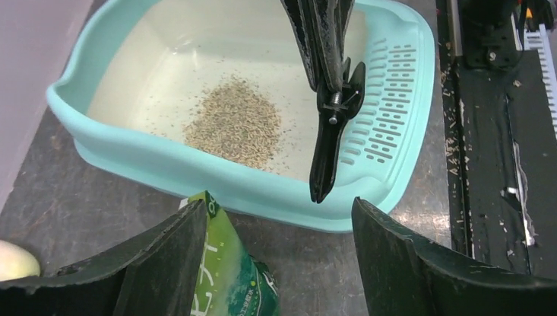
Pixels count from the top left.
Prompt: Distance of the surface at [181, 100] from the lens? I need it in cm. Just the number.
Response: 56.9

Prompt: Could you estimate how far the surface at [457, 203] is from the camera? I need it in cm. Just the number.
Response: 42.4

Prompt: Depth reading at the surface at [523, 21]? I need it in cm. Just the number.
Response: 49.0

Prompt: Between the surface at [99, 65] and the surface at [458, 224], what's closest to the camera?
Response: surface at [458, 224]

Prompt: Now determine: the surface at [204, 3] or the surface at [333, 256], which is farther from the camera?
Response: surface at [204, 3]

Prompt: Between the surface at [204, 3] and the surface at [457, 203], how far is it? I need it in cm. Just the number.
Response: 49.6

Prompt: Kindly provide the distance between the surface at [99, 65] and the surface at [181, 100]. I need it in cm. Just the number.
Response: 13.1

